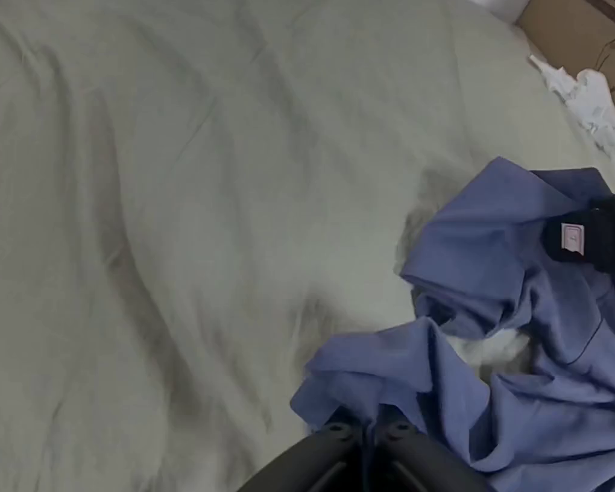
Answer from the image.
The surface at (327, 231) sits 21 cm from the camera.
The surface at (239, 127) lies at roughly 24 cm from the camera.
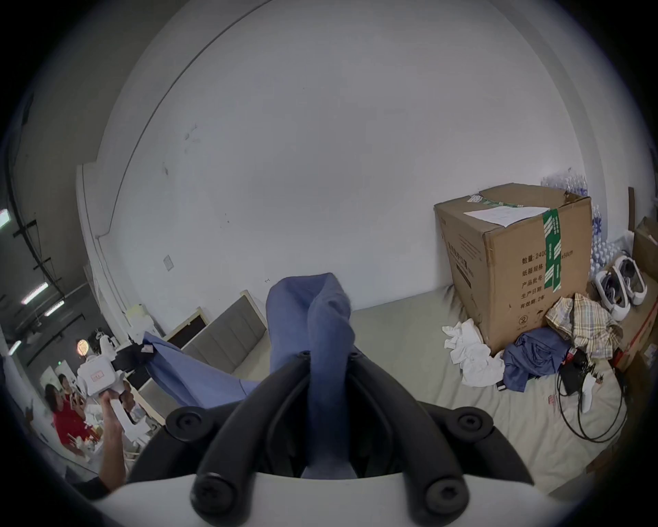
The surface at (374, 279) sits 122 cm from the camera.
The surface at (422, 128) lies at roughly 80 cm from the camera.
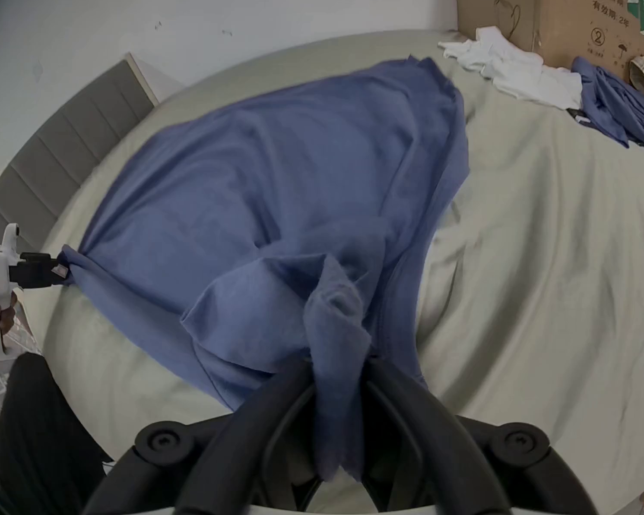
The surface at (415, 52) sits 39 cm from the camera.
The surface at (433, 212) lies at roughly 16 cm from the camera.
